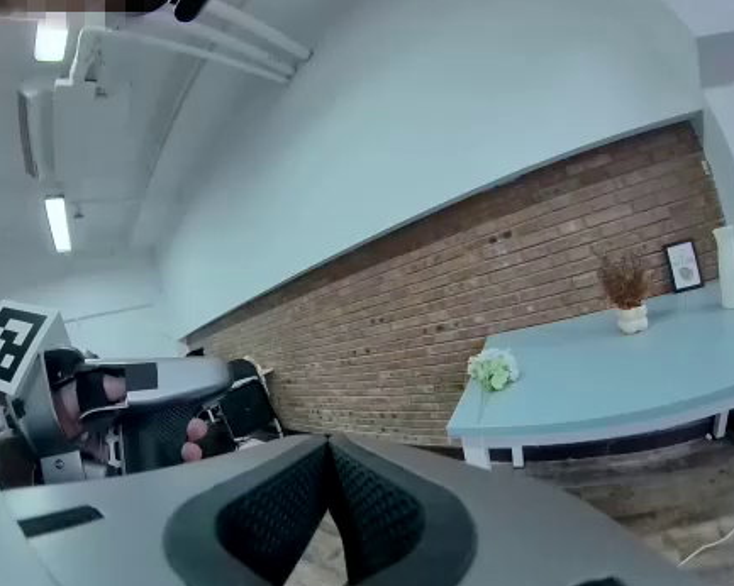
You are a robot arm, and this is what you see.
The range from the camera to the surface at (x=546, y=144) is 0.89 m.
The depth at the pale flowers located at (x=490, y=370) is 0.69 m.
In the depth comparison of the surface at (x=153, y=320) and the surface at (x=268, y=283), the closer one is the surface at (x=268, y=283).
